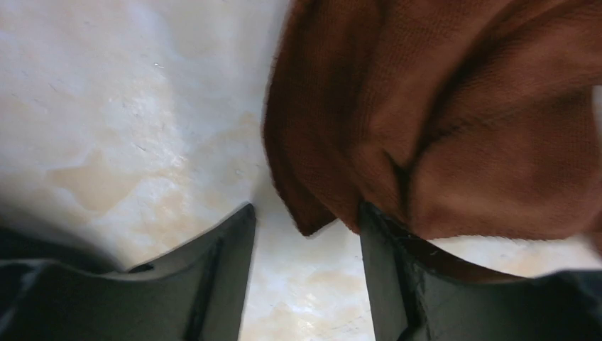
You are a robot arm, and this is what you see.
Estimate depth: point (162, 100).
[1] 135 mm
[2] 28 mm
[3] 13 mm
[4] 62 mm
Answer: [1]
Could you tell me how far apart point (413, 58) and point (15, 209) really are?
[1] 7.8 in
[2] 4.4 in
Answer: [1]
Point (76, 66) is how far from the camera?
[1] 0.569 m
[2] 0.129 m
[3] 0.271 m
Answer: [2]
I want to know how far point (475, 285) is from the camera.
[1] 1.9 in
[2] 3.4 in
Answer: [1]
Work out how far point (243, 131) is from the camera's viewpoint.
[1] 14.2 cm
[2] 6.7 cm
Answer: [1]
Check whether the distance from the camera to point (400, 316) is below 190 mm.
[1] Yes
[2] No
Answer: [1]
